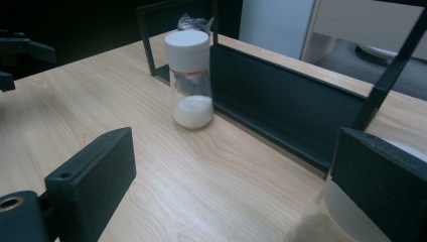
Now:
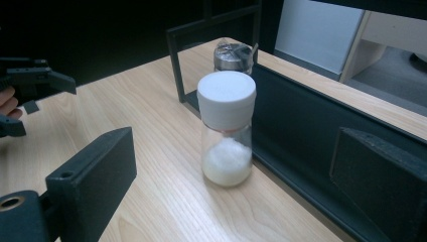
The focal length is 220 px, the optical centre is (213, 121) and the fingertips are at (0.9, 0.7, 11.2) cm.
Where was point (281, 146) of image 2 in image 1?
[238, 99]
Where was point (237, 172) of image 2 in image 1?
[201, 114]
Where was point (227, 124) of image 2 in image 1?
[188, 66]
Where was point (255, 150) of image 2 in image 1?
[216, 103]
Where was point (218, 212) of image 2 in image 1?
[187, 146]
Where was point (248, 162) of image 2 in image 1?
[209, 106]
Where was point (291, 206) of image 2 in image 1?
[245, 138]
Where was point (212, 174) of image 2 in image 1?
[181, 118]
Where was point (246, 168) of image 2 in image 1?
[208, 111]
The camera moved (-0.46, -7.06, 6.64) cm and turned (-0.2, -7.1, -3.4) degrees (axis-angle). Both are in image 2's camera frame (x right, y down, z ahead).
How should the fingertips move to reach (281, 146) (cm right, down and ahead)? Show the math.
Match in image 1: (238, 99)
Lens distortion: small
Without the rotation = (238, 99) rotated by (0.2, 7.1, 3.4) degrees = (267, 100)
Disparity in y = 100 - 146 = -46 px
Pixels from centre = 100 - 121 = -21 px
Depth = (focal length · move down - pixels from centre · move ahead) / disparity = (220 · (-7.06) - (-21) · 6.64) / (-46) = (-1553.2 - (-139.44)) / (-46) = -1413.76 / (-46) = 30.7 cm
Right of the camera = (x - centre x) · depth / focal length = (281 - 213) · 30.7 / 220 = 9.5 cm
Down from the camera = (y - centre y) · depth / focal length = (146 - 121) · 30.7 / 220 = 3.5 cm
From the fingertips = (right, down, depth) - fingertips = (9.5, 3.5, 30.7) - (0.9, 0.7, 11.2) = (8.6, 2.8, 19.5) cm
Would closing now pinch that exact spot? no
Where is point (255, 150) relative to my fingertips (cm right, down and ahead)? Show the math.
Match in image 1: (216, 103)
Lens distortion: small
Without the rotation = (216, 103) rotated by (0.2, 7.1, 3.4) degrees = (245, 103)
Disparity in y = 103 - 150 = -47 px
Pixels from centre = 103 - 121 = -18 px
Depth = (focal length · move down - pixels from centre · move ahead) / disparity = (220 · (-7.06) - (-18) · 6.64) / (-47) = (-1553.2 - (-119.52)) / (-47) = -1433.68 / (-47) = 30.5 cm
Right of the camera = (x - centre x) · depth / focal length = (255 - 213) · 30.5 / 220 = 5.8 cm
Down from the camera = (y - centre y) · depth / focal length = (150 - 121) · 30.5 / 220 = 4.0 cm
From the fingertips = (right, down, depth) - fingertips = (5.8, 4.0, 30.5) - (0.9, 0.7, 11.2) = (4.9, 3.3, 19.3) cm
Would closing now pinch that exact spot? no
